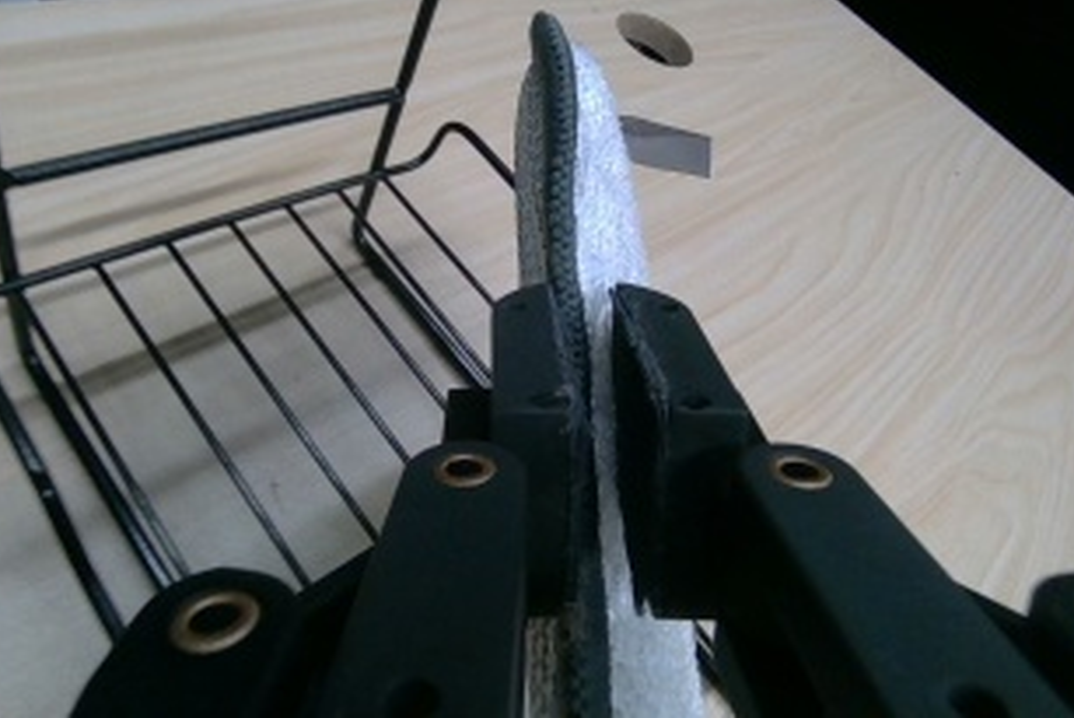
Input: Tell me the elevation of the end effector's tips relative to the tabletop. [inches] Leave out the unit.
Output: 4.5
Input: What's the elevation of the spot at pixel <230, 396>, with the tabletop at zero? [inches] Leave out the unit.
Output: 0.0
